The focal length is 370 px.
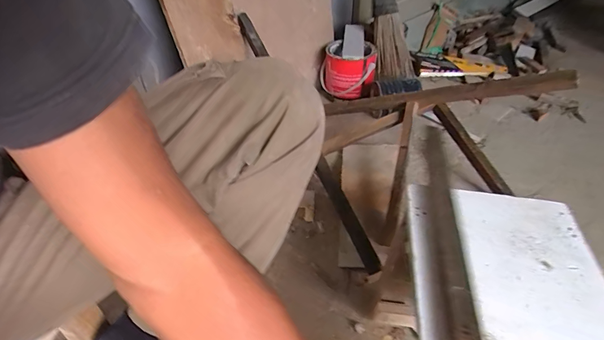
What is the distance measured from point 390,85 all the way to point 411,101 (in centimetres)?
26.8

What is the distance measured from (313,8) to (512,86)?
2.176 ft

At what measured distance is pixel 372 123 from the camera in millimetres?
872

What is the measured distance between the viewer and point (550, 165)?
0.897m

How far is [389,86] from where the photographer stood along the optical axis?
3.481 ft

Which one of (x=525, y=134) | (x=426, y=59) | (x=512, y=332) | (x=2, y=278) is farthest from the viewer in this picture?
(x=426, y=59)

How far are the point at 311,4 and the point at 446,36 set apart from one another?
2.081 feet

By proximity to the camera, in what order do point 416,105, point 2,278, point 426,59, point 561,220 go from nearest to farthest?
point 2,278 < point 561,220 < point 416,105 < point 426,59

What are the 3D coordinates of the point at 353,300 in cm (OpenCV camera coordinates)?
(9.7, 24.6, 69.4)

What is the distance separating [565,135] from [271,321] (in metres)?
1.129

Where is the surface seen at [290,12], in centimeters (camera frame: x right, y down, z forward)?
(-3.3, -47.6, 111.7)

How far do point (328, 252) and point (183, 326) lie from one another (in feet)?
1.879

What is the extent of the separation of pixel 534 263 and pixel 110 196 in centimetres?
46.2

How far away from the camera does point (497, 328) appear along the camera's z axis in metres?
0.386

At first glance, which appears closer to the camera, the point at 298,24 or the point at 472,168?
the point at 472,168

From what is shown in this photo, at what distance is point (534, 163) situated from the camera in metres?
0.917

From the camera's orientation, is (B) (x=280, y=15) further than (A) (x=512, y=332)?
Yes

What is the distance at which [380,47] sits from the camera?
1.147 metres

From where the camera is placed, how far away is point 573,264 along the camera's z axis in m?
0.441

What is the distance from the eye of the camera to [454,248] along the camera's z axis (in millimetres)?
406

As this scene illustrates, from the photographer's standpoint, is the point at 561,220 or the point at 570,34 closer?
the point at 561,220

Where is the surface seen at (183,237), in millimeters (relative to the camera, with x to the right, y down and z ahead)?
(-70, 40, 219)

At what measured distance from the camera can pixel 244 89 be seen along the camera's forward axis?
0.337 metres
